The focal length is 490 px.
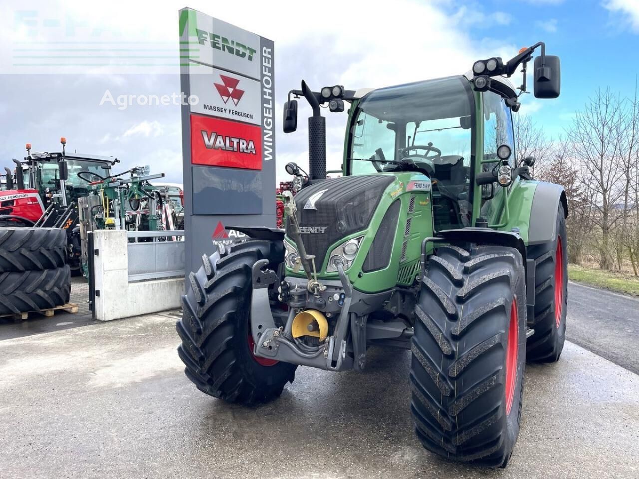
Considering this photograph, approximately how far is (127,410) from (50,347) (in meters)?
2.25

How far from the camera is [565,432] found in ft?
9.99

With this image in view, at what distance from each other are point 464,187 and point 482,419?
6.32 feet

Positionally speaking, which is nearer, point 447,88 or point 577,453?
point 577,453

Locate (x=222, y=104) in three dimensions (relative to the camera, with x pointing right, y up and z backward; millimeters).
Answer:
(-1401, 1956, -7066)

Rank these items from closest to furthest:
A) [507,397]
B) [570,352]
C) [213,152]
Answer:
[507,397]
[570,352]
[213,152]

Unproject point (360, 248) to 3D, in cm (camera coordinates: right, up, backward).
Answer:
(24, -5, -292)

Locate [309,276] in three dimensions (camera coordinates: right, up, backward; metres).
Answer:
(-0.06, -0.22, -2.90)

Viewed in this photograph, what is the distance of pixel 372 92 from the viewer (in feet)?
13.9

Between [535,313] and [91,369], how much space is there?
12.9 ft

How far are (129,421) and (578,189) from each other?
14959 millimetres

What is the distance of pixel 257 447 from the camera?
2.86 m

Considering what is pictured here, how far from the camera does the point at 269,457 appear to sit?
2740 mm

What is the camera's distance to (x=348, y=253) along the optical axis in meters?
2.91

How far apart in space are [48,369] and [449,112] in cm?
411

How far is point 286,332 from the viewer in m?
2.98

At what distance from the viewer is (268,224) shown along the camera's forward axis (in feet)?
26.2

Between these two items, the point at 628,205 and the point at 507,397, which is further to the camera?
the point at 628,205

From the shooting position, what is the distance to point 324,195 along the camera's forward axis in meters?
3.08

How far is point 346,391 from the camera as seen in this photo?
3752mm

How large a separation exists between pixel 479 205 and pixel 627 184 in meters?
11.9

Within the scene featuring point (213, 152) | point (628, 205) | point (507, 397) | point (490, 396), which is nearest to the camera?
point (490, 396)
